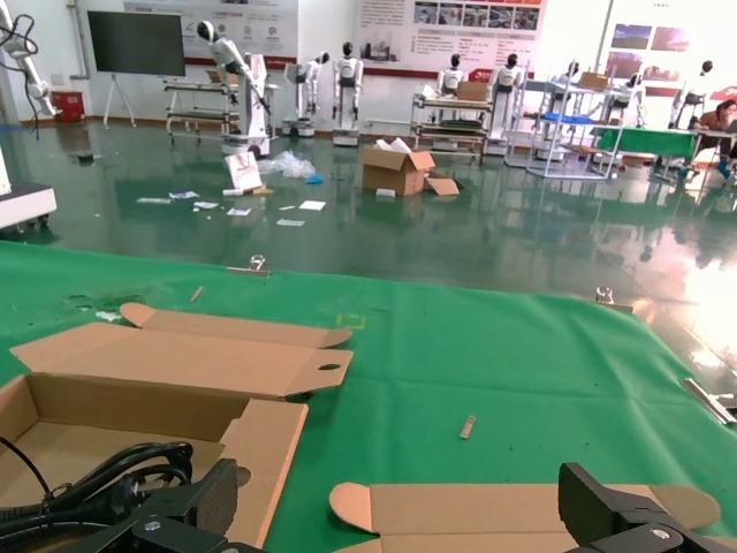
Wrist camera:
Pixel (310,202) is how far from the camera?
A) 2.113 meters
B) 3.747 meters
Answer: B) 3.747 meters
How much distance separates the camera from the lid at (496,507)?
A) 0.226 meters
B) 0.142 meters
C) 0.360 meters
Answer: C) 0.360 meters
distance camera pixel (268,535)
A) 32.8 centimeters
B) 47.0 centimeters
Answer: A) 32.8 centimeters
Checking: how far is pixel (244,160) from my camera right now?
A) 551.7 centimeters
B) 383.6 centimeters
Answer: B) 383.6 centimeters
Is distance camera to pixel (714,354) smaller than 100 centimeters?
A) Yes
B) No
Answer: B) No
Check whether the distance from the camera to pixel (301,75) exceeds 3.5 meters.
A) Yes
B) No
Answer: A) Yes
